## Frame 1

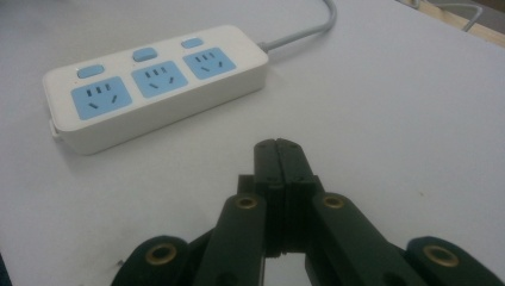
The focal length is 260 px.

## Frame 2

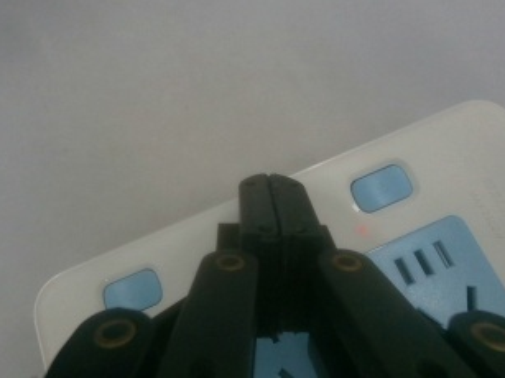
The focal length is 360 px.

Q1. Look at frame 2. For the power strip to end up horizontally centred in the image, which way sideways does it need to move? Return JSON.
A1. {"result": "left"}

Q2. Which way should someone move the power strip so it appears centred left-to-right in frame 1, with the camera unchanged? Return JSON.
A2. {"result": "right"}

